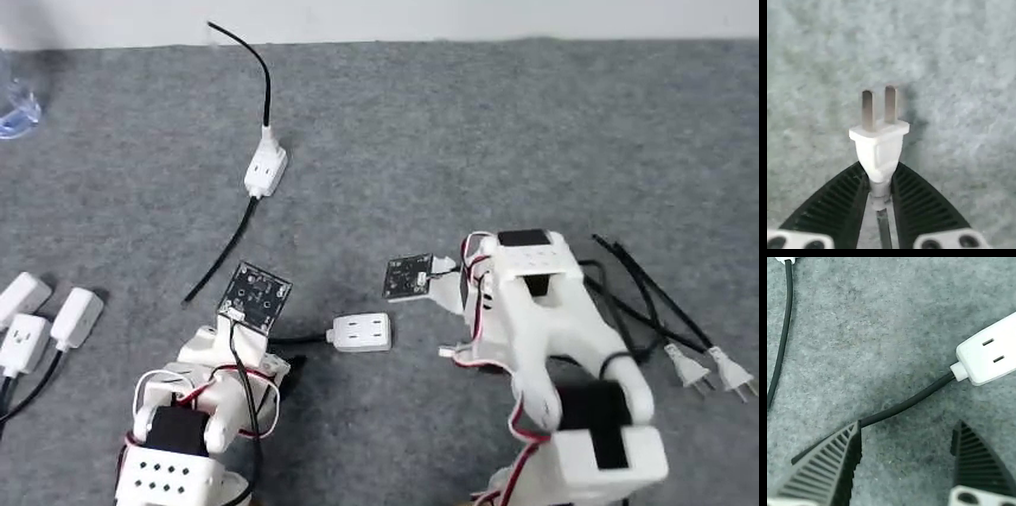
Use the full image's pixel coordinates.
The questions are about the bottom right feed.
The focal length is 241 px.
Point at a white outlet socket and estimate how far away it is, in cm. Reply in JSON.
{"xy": [1005, 345], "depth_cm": 13.4}
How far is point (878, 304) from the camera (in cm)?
16.0
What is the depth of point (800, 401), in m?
0.164
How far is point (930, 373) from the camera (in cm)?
15.4
